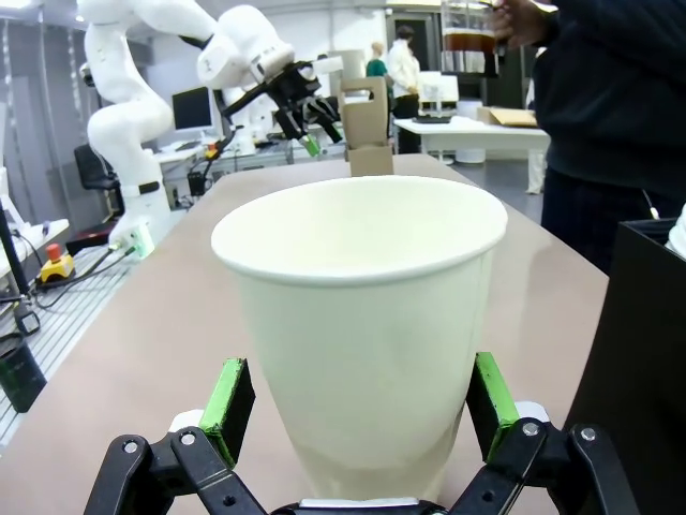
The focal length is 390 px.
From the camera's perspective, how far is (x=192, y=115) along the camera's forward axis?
119.02 inches

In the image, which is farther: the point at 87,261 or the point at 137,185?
the point at 87,261

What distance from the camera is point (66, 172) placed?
336.6 centimetres

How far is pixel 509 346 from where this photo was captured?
11.81 inches

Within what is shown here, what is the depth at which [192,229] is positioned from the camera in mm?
660

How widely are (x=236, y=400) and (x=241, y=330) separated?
0.248 metres

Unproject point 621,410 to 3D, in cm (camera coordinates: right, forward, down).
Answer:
(14.2, 15.4, 7.4)

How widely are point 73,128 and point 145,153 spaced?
388.6cm

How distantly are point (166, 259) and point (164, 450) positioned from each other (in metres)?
0.503

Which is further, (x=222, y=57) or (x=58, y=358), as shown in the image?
(x=222, y=57)

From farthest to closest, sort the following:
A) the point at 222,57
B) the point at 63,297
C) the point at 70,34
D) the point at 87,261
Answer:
the point at 70,34 → the point at 87,261 → the point at 63,297 → the point at 222,57

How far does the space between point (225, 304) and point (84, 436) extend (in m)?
0.207

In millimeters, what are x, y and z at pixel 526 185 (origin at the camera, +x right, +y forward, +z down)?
(2143, 4163, -939)

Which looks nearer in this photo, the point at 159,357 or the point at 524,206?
the point at 159,357

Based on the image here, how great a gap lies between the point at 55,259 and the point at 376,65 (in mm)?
4505

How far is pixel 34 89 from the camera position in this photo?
2757 millimetres

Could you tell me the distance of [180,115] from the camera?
307.2 centimetres

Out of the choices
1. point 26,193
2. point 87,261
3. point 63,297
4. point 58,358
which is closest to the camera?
point 58,358

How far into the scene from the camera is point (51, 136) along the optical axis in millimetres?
3112

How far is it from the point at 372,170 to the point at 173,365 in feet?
1.691

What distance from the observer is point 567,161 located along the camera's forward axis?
1.669ft

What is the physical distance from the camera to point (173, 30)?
708 millimetres

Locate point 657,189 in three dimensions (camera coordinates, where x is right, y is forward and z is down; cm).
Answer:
(40.3, 37.8, -9.8)
